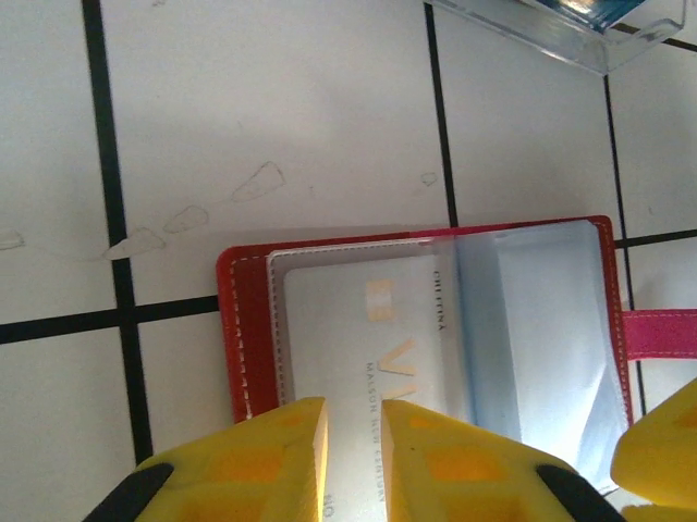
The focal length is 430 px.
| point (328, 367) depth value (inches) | 4.4 |
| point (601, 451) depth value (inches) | 6.2 |
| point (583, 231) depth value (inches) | 6.4 |
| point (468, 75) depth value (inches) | 5.9 |
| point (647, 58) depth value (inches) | 8.2 |
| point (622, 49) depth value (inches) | 7.6 |
